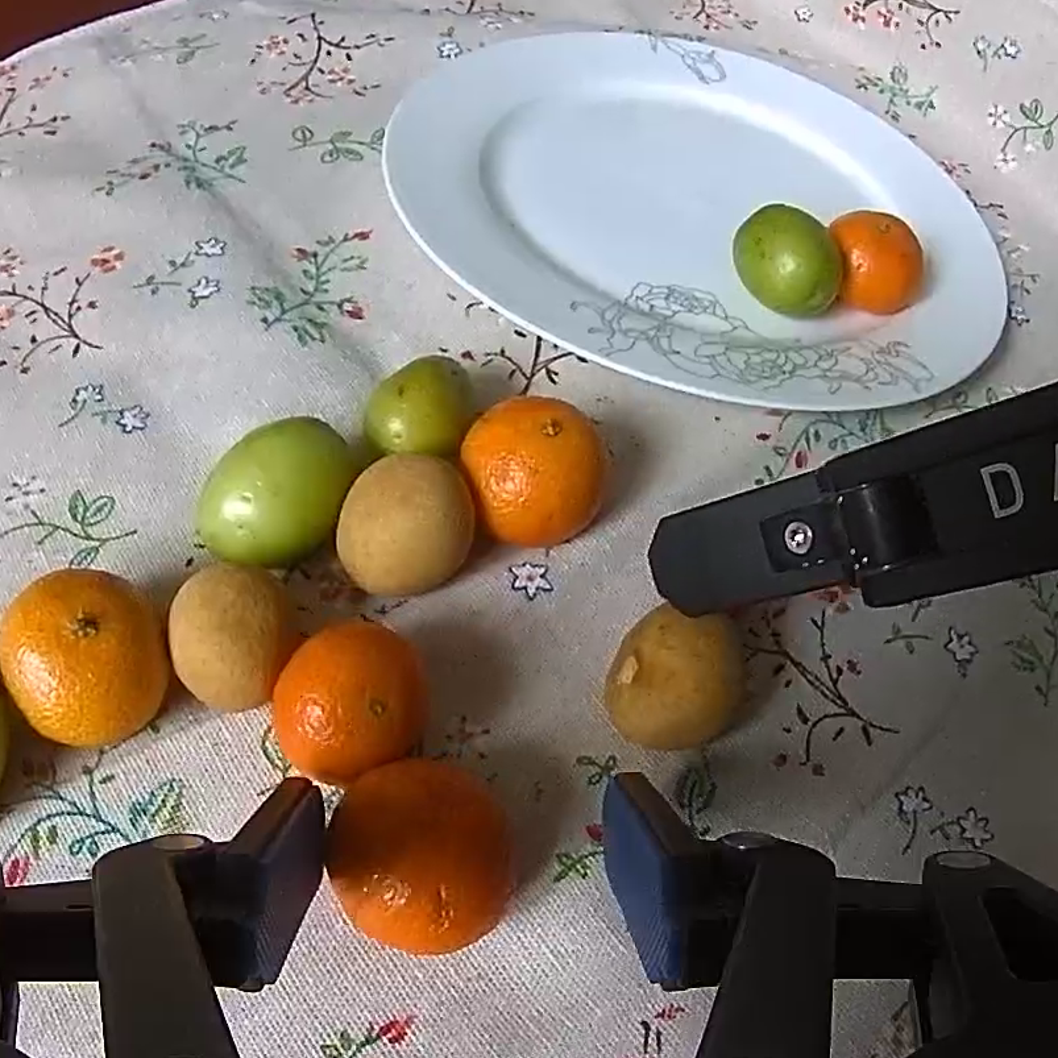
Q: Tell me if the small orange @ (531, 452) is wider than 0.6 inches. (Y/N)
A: Y
